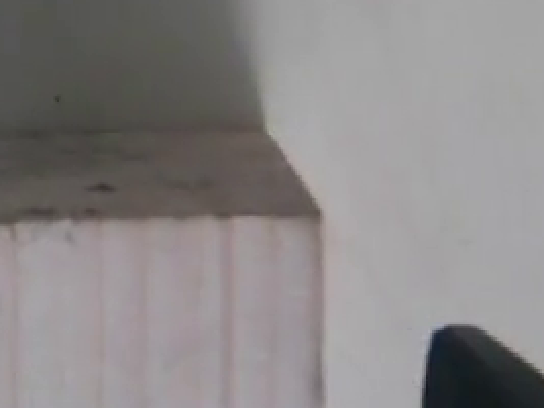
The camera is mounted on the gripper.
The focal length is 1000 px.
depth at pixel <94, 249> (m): 0.111
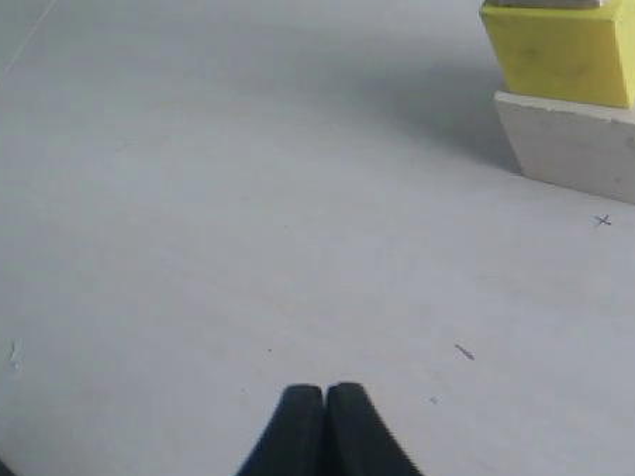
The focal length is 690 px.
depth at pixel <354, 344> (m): 0.431
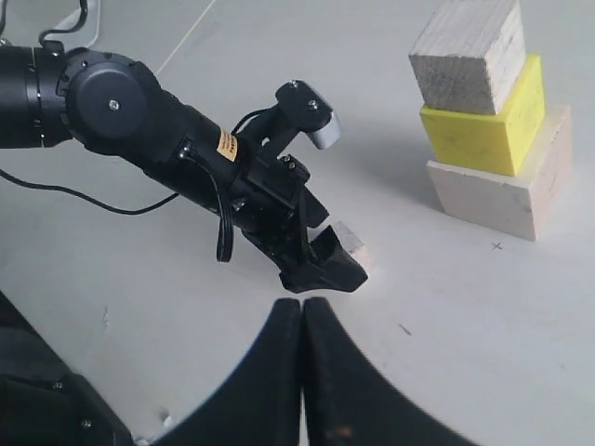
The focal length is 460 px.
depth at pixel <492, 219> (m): 0.393
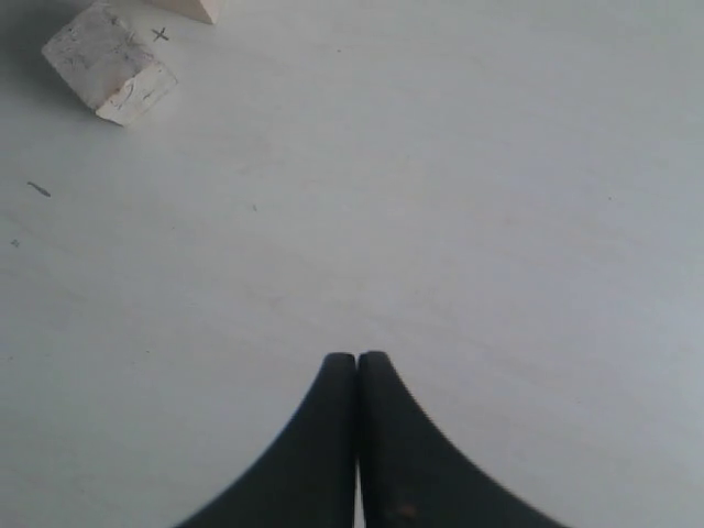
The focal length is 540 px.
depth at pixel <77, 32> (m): 0.256
